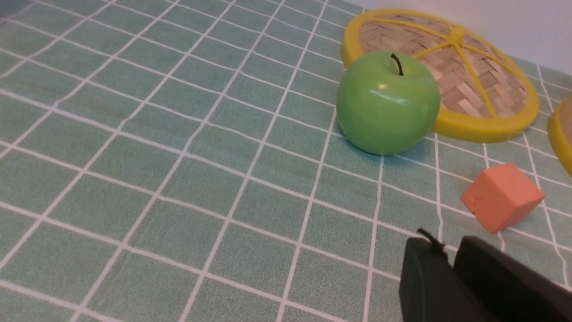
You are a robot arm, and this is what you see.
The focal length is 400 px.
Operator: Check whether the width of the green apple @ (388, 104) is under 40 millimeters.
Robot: no
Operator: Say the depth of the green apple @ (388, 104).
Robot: The estimated depth of the green apple @ (388, 104) from the camera is 29.4 centimeters.
